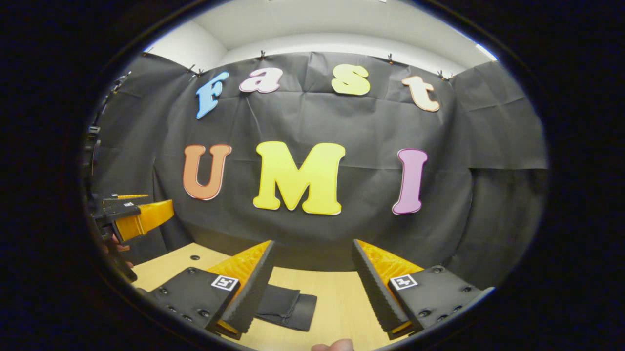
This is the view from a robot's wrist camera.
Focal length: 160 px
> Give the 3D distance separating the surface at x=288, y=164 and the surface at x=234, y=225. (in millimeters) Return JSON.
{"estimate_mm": 413}
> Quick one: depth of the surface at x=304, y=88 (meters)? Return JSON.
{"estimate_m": 0.678}
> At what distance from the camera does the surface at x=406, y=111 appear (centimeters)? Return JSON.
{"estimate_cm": 62.4}
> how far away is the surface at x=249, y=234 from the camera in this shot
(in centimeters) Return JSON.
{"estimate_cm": 63.6}
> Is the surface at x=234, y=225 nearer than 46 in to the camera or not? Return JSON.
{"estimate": true}
